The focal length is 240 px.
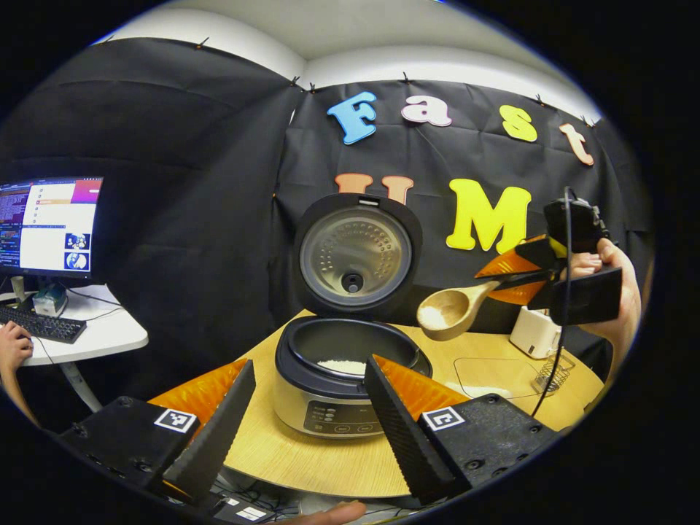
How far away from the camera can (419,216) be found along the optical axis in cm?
87.0

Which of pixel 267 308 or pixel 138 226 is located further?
pixel 267 308

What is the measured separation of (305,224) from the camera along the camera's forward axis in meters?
0.365

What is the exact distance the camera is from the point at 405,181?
89.9 cm

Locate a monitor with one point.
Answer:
(45, 237)

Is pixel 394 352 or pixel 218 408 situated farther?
pixel 394 352

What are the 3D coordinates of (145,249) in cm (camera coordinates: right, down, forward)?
(-68.4, -5.6, 55.5)

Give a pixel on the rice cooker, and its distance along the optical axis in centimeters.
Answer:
(335,397), 20.6 centimeters

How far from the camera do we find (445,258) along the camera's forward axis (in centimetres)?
83.1

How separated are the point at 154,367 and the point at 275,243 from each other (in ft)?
2.762

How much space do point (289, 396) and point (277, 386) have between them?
2.8 cm

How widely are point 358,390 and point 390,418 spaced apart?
0.482ft

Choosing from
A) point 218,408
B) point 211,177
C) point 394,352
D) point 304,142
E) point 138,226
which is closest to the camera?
point 218,408

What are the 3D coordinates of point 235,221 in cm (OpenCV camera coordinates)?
(-48.0, -20.2, 87.8)

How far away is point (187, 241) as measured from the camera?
700 millimetres

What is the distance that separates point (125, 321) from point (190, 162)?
0.673 m

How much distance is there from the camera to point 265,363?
1.520 ft

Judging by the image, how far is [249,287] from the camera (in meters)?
0.985

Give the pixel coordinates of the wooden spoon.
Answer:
(452, 310)

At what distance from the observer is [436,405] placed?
3.22 inches
